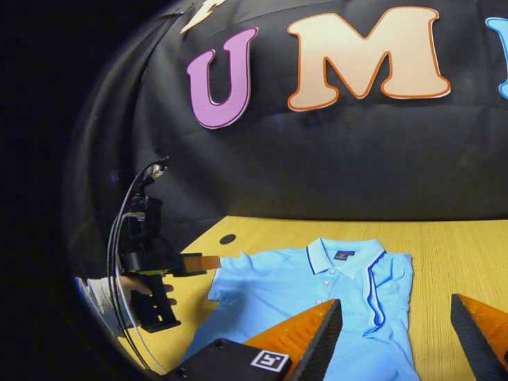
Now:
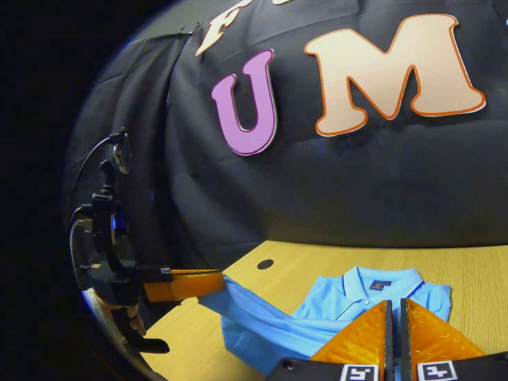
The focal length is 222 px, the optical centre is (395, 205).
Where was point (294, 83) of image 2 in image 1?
[272, 60]
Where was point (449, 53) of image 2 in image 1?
[424, 43]
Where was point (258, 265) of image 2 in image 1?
[220, 240]
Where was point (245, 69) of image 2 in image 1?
[226, 45]
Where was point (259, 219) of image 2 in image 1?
[221, 194]
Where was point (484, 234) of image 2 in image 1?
[439, 210]
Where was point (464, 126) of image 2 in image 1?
[428, 109]
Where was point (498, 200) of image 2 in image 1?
[453, 179]
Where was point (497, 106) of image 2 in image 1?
[460, 93]
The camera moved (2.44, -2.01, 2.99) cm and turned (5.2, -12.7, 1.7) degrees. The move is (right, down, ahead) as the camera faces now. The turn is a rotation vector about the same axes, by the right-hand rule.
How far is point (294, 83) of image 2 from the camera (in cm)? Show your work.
Match in image 1: (272, 60)
Lens distortion: too large to triangulate
Estimated depth ≈ 40.5 cm
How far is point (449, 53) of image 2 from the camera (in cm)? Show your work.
Match in image 1: (424, 43)
Lens distortion: too large to triangulate
Estimated depth ≈ 34.6 cm
